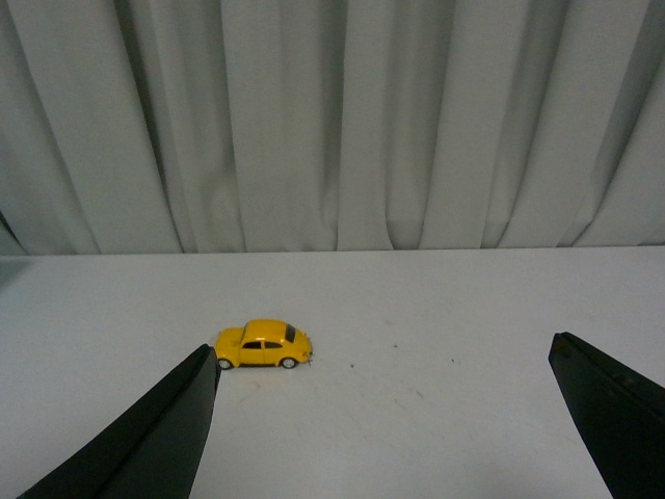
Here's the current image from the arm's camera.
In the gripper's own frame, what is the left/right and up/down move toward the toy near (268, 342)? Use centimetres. left 7.1, down 20.7
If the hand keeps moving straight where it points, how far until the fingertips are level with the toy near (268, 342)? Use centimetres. 23.1
